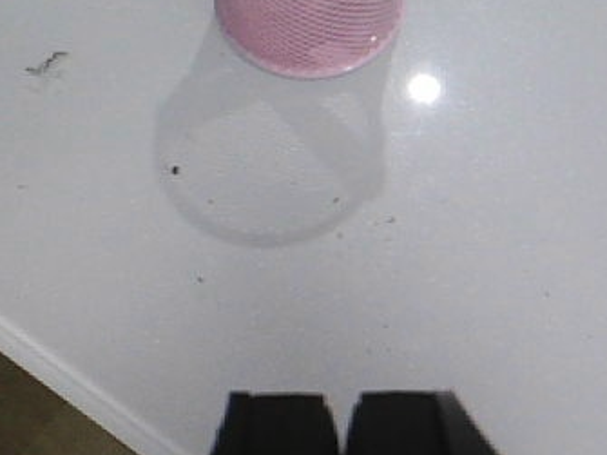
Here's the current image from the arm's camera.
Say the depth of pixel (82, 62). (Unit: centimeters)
37.9cm
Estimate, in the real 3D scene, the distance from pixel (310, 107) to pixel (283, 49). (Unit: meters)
0.027m
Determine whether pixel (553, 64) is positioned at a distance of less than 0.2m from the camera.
nope
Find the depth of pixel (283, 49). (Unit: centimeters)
35.9cm
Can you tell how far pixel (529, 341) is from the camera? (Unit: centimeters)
32.7cm
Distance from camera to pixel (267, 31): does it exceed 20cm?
yep
